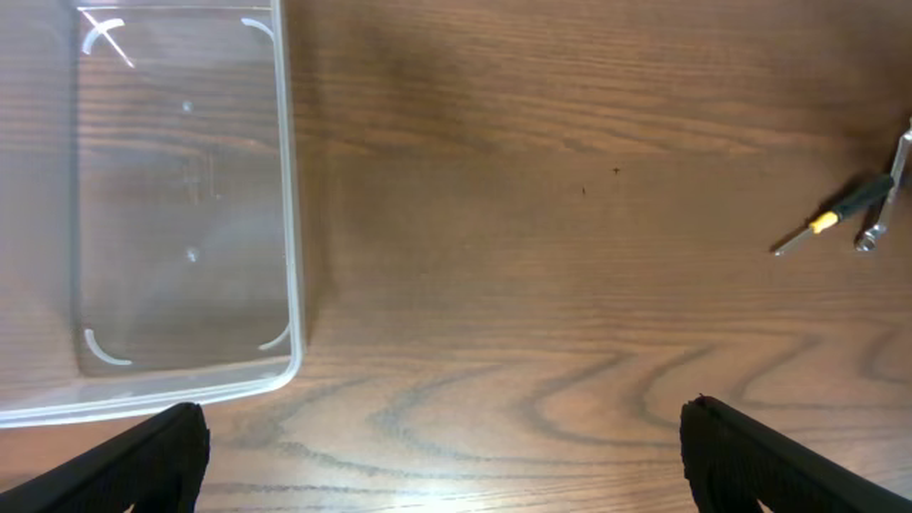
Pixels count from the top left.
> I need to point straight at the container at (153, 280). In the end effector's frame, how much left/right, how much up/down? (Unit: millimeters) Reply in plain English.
The sideways and vertical offset from the gripper's axis to the container at (153, 280) is 230 millimeters left and 94 millimeters down.
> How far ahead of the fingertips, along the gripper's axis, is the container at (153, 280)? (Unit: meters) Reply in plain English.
The approach depth from the fingertips to the container at (153, 280) is about 0.230 meters.
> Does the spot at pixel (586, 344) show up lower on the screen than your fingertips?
No.
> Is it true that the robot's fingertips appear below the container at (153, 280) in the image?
Yes.
